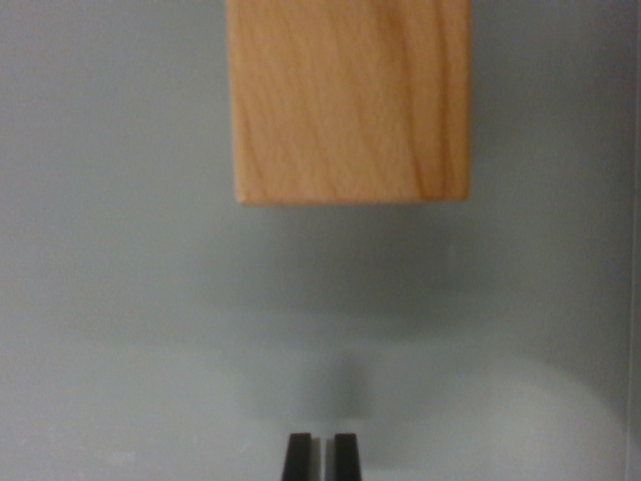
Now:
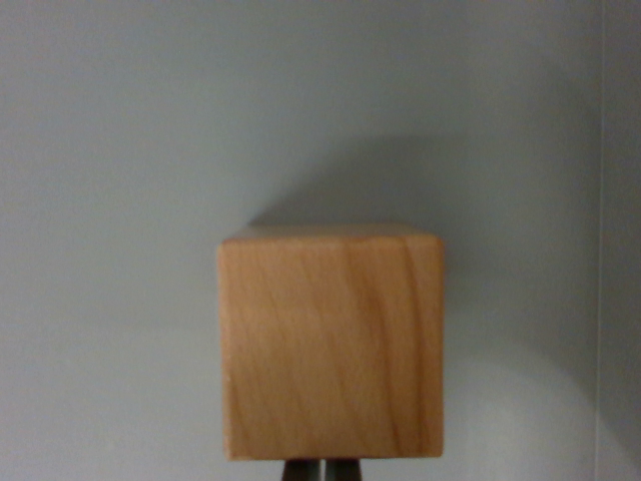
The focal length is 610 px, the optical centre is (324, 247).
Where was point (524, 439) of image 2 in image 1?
[549, 196]
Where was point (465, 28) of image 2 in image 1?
out of view
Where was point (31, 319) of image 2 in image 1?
[30, 62]
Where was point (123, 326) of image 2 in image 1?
[126, 70]
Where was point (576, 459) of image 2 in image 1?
[604, 218]
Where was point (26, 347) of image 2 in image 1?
[25, 93]
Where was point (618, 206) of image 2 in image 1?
out of view
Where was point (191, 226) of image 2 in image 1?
out of view
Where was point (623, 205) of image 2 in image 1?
out of view
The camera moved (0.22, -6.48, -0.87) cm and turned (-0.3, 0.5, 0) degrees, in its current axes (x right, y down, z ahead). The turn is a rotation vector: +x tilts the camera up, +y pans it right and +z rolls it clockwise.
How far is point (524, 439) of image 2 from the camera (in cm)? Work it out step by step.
Match in image 1: (549, 196)
Lens distortion: small
Corrected for the turn = (549, 196) rotated by (0.3, -0.5, 0) degrees = (543, 193)
Disparity in y = 193 - 439 = -246 px
Pixels from centre = 193 - 247 = -54 px
Depth = (focal length · move down - pixels from centre · move ahead) / disparity = (610 · (-6.48) - (-54) · (-0.87)) / (-246) = (-3952.8 - 46.98) / (-246) = -3999.78 / (-246) = 16.3 cm
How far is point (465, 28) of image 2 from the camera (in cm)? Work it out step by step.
Match in image 1: out of view, so can't triangulate
Depth ≈ 15.2 cm
